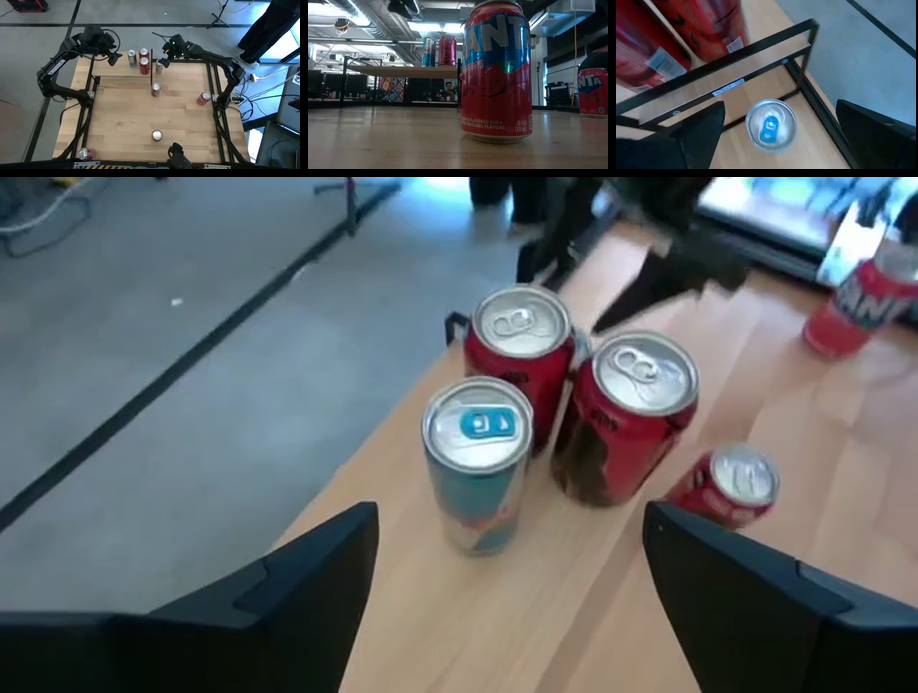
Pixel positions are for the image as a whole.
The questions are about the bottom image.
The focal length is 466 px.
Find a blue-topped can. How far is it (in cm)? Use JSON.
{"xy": [481, 464], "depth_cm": 20.3}
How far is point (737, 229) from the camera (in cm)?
67.1
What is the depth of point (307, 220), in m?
2.017
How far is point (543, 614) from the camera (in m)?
0.297
